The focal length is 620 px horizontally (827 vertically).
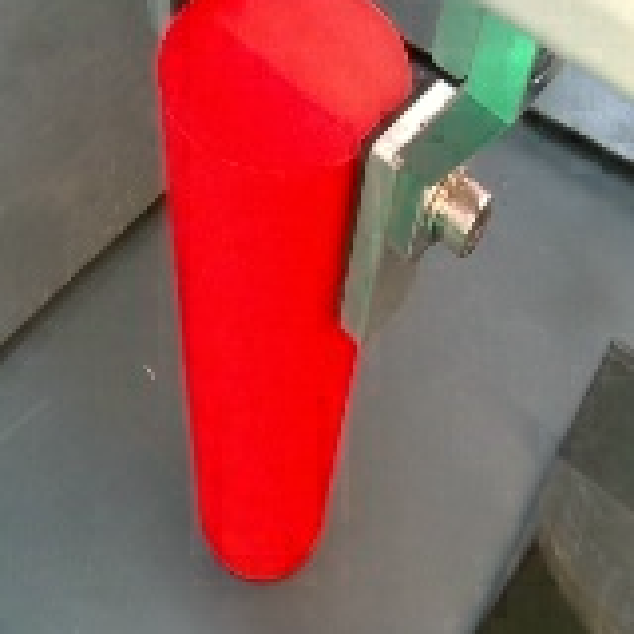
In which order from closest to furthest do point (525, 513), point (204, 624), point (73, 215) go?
point (204, 624) → point (525, 513) → point (73, 215)

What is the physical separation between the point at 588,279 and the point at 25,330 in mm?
270

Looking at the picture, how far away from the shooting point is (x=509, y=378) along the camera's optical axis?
0.285 m

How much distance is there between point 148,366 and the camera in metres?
0.274

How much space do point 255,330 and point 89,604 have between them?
5.40 inches

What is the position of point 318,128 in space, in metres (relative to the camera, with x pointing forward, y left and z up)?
(0.114, 0.000, 0.026)

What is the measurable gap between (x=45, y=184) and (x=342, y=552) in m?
0.182

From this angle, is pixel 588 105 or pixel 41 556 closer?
pixel 41 556

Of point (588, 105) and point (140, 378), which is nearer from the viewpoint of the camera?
point (140, 378)

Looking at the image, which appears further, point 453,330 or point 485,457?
point 453,330

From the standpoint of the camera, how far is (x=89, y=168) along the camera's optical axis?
11.50 inches

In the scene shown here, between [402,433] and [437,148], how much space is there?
0.558ft

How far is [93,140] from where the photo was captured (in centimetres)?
29.4

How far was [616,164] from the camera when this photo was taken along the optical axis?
35.6cm

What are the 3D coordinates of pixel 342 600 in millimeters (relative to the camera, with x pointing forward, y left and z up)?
(230, -9, -79)

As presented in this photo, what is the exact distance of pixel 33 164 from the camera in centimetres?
27.5

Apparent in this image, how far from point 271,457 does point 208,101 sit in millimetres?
77

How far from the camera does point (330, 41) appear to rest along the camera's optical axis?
5.11 inches

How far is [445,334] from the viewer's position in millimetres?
295

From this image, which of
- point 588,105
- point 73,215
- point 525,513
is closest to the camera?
point 525,513

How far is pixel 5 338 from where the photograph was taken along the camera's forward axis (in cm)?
26.4

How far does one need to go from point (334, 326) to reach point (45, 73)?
8.26 inches

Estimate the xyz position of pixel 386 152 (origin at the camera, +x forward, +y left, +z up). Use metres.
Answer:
(0.107, -0.011, 0.021)
